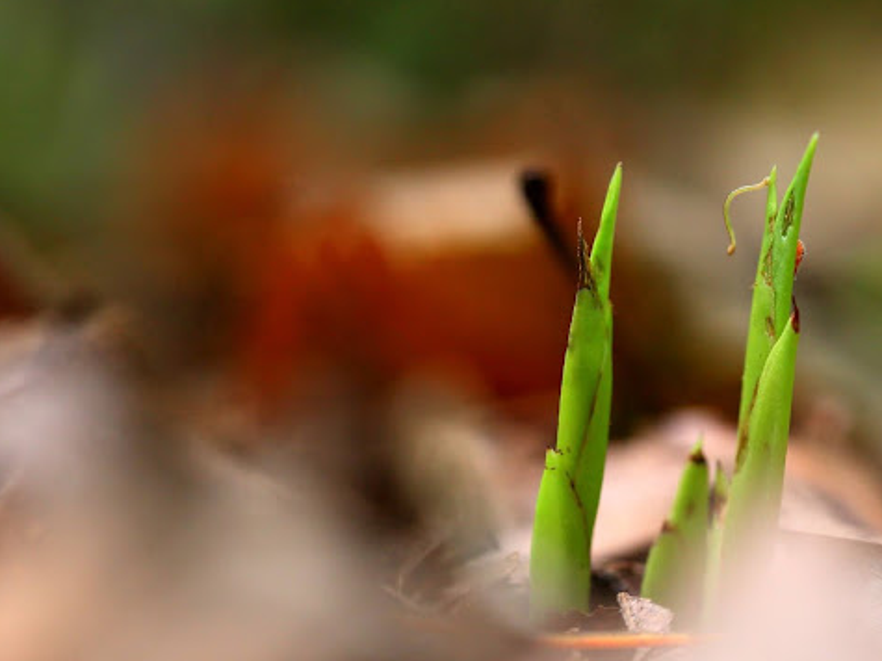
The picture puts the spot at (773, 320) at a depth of 23.0 cm.
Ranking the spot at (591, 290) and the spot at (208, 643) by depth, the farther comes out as the spot at (591, 290).
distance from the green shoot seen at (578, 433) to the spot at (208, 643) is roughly 5.9 cm
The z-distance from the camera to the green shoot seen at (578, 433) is 23.6 cm.
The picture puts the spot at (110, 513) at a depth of 21.8 cm.
